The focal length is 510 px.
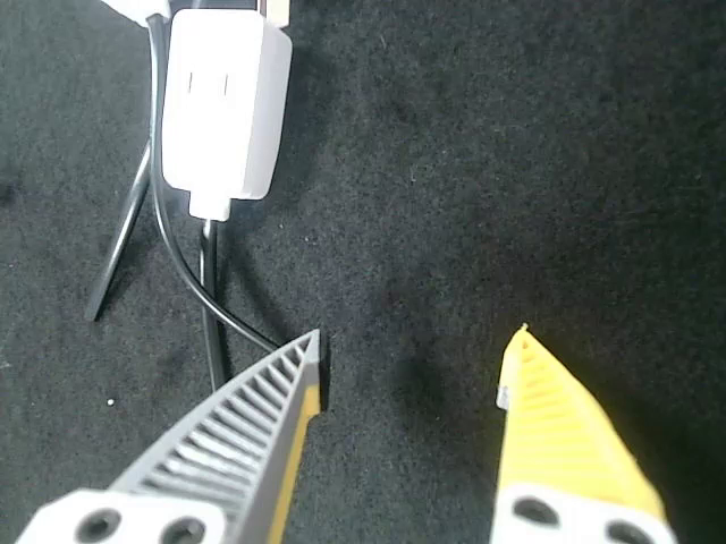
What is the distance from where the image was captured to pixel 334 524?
0.144 meters

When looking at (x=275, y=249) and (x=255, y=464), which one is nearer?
(x=255, y=464)

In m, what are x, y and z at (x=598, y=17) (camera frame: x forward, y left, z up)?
(0.127, -0.061, 0.061)

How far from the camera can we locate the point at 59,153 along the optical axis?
0.634ft

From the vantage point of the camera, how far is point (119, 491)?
0.256 ft

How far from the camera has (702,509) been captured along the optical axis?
113 mm

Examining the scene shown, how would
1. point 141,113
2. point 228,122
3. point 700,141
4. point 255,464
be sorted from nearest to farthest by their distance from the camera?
point 255,464
point 700,141
point 228,122
point 141,113

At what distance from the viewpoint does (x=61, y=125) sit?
0.635 ft

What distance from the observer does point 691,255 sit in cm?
11.7

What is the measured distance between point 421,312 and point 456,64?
67mm

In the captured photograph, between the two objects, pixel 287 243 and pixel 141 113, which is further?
pixel 141 113

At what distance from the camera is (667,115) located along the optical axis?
0.120 m

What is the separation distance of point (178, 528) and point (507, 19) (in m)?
0.135

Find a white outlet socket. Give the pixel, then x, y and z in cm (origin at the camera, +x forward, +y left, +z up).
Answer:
(221, 108), at (14.2, 3.5, 4.3)

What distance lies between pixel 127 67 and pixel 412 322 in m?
0.135

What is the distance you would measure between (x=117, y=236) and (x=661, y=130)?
0.526ft

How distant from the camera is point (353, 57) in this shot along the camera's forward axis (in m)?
0.151

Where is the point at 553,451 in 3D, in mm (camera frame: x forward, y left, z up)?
(88, -34, -32)
